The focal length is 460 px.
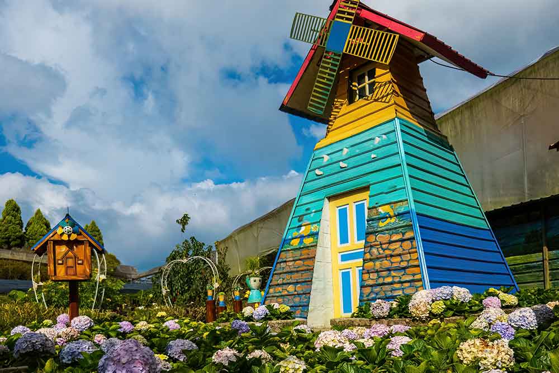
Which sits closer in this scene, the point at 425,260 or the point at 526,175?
the point at 425,260

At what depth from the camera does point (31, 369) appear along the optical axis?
3.32 m

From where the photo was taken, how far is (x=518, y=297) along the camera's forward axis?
5633mm

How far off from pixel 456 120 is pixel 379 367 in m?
8.84

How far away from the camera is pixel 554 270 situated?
7625 millimetres

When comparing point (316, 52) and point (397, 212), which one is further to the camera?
point (316, 52)

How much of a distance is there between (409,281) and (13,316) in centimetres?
667

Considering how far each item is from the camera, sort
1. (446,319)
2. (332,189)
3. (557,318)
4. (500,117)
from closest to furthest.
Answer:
(557,318)
(446,319)
(332,189)
(500,117)

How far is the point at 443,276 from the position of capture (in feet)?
20.0

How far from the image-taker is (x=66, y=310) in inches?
359

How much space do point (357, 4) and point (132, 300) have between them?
884 centimetres

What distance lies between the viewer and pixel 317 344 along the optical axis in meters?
3.72

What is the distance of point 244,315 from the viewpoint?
7.02m

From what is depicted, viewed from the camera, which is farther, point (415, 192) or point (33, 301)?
point (33, 301)

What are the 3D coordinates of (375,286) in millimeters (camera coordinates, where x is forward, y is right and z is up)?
(6367, 1320, -1378)

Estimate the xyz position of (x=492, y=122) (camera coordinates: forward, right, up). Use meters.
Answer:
(9.79, 4.50, 1.36)

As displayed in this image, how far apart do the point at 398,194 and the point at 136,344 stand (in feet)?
16.1

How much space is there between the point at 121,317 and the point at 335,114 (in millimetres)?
5050

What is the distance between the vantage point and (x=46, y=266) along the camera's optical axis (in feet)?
59.6

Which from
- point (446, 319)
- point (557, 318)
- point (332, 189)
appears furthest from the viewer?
point (332, 189)

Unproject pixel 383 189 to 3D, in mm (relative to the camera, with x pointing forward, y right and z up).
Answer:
(6828, 1531, -41)

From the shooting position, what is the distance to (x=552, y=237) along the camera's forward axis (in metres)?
7.68

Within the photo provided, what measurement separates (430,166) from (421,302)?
2.69m
